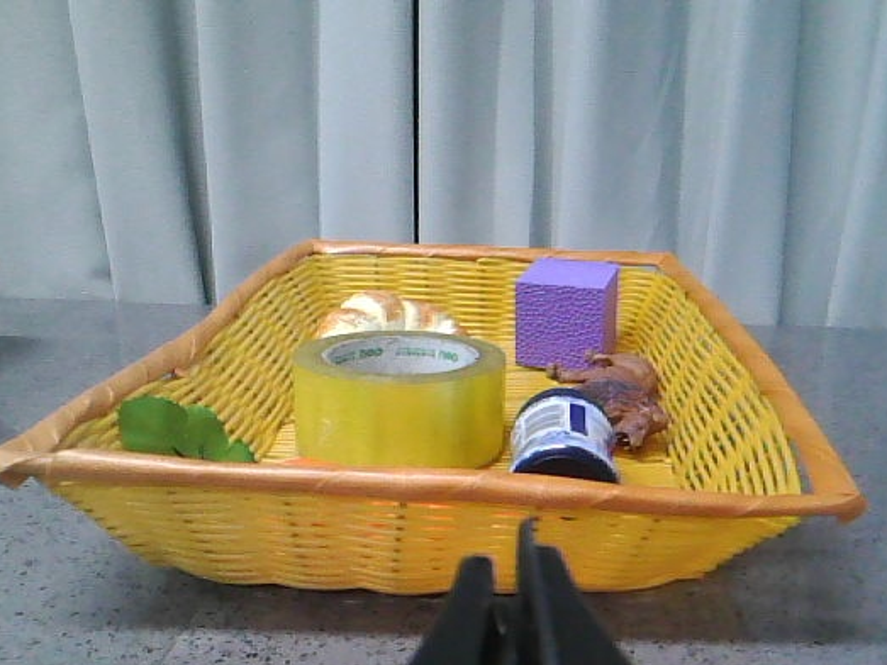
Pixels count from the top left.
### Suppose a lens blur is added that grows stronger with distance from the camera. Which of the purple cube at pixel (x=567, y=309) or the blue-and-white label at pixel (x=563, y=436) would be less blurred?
the blue-and-white label

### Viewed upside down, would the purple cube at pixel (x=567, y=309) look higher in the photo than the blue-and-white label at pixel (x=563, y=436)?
no

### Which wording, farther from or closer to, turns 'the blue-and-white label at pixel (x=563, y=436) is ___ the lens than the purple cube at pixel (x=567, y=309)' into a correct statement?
closer to

